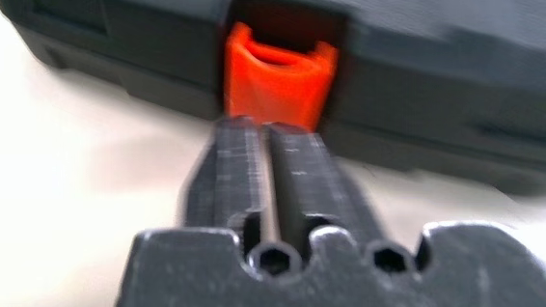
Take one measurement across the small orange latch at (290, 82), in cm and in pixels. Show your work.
Real size ~ 3.0 cm
Edges: (226, 67), (328, 91)
Size in the image = sqrt((328 - 226)**2 + (91 - 67)**2) = 105 px
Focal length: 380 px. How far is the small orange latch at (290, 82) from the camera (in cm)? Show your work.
Depth = focal length * real size / size in the image = 380 * 3.0 / 105 = 10.9 cm
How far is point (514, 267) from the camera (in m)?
0.045
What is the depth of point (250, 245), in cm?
6.4
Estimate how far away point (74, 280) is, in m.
0.117
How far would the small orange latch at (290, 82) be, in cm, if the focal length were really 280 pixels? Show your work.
Depth = focal length * real size / size in the image = 280 * 3.0 / 105 = 8.0 cm
